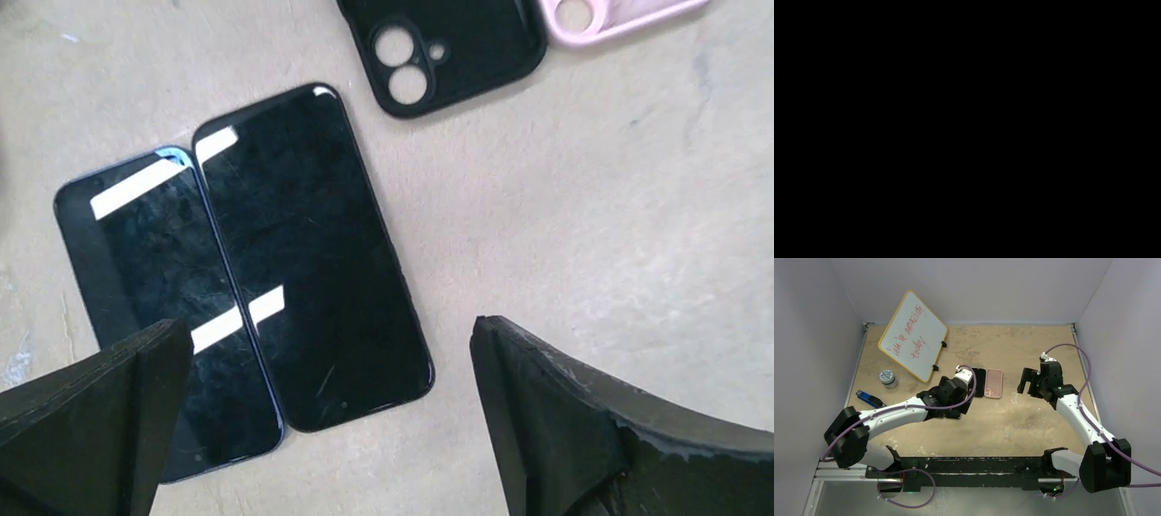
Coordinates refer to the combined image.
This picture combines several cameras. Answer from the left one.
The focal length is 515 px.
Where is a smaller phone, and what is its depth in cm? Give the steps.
Location: (159, 296)
Opposite edges: (97, 339), (233, 293)
Size in pixels = sqrt((233 - 97)^2 + (339 - 293)^2) = 144 px
Real size ≈ 6.8 cm
Depth = focal length * real size / size in pixels = 515 * 6.8 / 144 = 24.3 cm
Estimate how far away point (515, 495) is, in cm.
11.4
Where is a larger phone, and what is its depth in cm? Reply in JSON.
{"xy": [312, 249], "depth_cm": 22.7}
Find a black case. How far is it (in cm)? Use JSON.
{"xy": [449, 22], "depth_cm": 22.1}
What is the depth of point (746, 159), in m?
0.22
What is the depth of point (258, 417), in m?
0.23
